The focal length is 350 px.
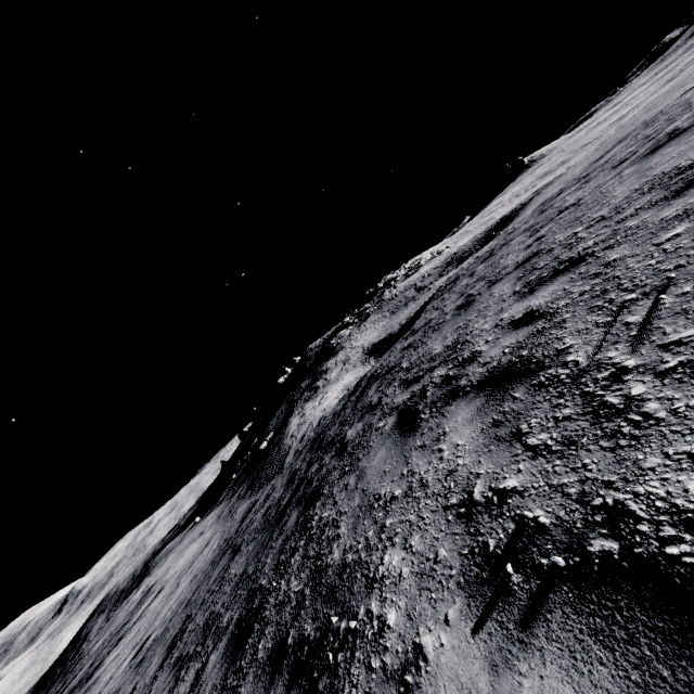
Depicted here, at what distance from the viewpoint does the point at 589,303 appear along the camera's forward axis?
3.19 m

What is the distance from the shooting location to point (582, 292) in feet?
11.4

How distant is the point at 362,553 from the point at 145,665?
790 cm

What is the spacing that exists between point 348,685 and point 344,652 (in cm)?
25

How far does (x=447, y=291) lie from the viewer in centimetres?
1255

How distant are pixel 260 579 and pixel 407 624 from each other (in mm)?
3888

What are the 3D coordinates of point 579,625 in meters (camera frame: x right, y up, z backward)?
(0.85, -1.01, -1.26)

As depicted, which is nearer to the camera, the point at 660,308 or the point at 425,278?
the point at 660,308

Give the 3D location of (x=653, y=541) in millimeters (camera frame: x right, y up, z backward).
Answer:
(1135, -721, -1285)

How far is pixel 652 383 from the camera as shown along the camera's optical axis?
73.9 inches

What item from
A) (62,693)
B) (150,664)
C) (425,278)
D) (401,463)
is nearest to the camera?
(401,463)

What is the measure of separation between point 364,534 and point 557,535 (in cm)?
189

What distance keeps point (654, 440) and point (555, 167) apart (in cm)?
4375

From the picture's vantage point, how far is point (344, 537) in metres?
3.46

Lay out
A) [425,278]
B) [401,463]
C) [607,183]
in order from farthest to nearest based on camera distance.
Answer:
[425,278] > [607,183] > [401,463]

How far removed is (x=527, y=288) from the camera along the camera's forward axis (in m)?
5.05

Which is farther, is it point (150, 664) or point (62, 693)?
point (62, 693)

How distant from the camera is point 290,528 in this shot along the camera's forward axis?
18.6 ft

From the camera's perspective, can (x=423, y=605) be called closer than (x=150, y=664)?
Yes

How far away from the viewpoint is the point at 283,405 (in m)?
37.8

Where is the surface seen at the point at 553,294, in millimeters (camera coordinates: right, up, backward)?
(2421, 616, -4066)

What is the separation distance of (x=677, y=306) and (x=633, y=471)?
1321mm

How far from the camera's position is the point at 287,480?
10141 mm
